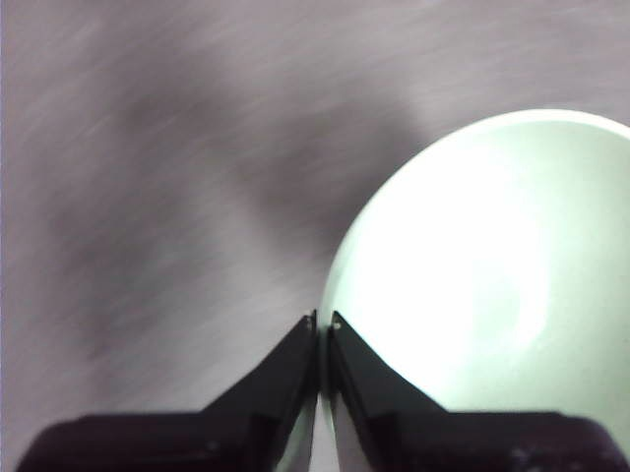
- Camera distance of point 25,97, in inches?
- 10.9 in
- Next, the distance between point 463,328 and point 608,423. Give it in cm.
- 5.8 cm
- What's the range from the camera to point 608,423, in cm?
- 15.8 cm
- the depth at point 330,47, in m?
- 0.328 m
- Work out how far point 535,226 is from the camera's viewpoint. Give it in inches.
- 6.6 in
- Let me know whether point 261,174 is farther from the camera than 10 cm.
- yes
